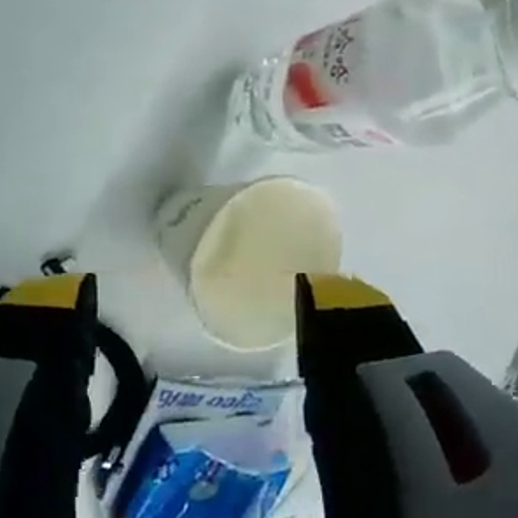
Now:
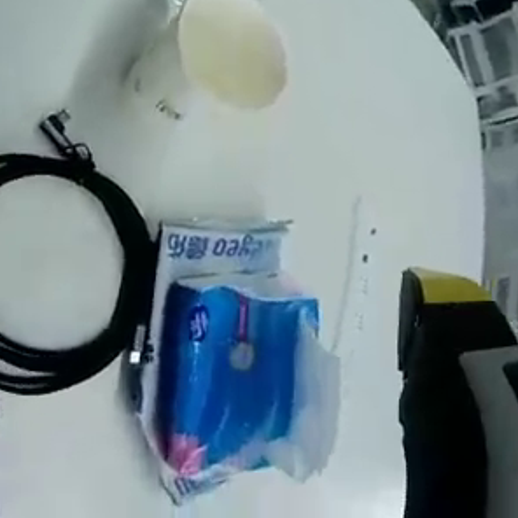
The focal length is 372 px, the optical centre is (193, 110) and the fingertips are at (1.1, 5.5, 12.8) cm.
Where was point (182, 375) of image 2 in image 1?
[139, 497]
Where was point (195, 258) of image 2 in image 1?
[187, 405]
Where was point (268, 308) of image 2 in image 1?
[236, 473]
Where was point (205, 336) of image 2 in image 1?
[169, 478]
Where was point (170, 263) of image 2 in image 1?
[157, 411]
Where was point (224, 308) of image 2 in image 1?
[195, 462]
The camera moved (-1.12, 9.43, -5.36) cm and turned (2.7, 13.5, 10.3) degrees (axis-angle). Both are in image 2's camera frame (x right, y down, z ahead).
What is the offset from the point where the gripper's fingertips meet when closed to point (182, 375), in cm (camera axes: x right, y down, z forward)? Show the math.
In image 1: (139, 497)
Lens distortion: too large to triangulate
Depth ≈ 16.3 cm
Right of the camera ≈ -0.6 cm
Down from the camera ≈ 14.3 cm
From the fingertips = (right, down, depth) − fingertips = (-0.6, 14.3, 16.3) − (1.1, 5.5, 12.8) = (-1.7, 8.8, 3.5) cm
Between the fingers? no
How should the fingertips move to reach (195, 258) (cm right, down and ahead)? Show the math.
In image 1: (187, 405)
Lens distortion: too large to triangulate
Depth ≈ 20.8 cm
Right of the camera ≈ 0.1 cm
Down from the camera ≈ 8.7 cm
From the fingertips = (right, down, depth) − fingertips = (0.1, 8.7, 20.8) − (1.1, 5.5, 12.8) = (-1.0, 3.2, 8.0) cm
Between the fingers? no
